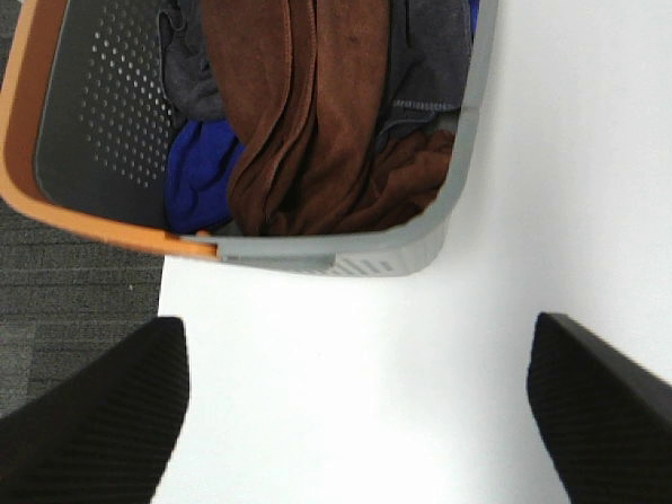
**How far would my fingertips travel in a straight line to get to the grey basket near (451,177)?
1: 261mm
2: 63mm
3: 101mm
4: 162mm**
4

